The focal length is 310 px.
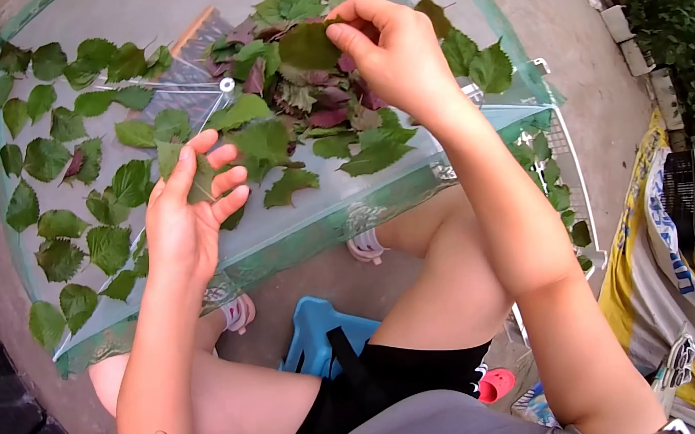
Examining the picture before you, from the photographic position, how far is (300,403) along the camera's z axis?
0.408 m

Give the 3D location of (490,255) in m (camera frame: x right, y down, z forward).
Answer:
(0.154, 0.042, 0.310)

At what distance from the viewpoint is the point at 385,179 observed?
29.5cm

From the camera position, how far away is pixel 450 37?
36.4 centimetres

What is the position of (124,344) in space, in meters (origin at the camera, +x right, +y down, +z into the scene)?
(-0.237, 0.135, 0.248)

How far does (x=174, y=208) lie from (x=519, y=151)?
694 mm

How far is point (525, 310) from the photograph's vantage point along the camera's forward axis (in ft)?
0.920

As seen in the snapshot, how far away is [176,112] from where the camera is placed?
434 millimetres

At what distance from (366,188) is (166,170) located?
0.607 feet

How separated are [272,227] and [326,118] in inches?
7.60

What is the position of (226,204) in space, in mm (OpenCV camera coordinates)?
(-107, -11, 262)

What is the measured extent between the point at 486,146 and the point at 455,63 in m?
0.232

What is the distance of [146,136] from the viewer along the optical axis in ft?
1.379

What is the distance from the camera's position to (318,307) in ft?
2.453

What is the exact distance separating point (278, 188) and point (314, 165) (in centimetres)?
5.2

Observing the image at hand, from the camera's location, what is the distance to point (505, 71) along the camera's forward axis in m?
0.338

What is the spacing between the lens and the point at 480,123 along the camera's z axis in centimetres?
21.1

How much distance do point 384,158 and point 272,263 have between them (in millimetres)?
157
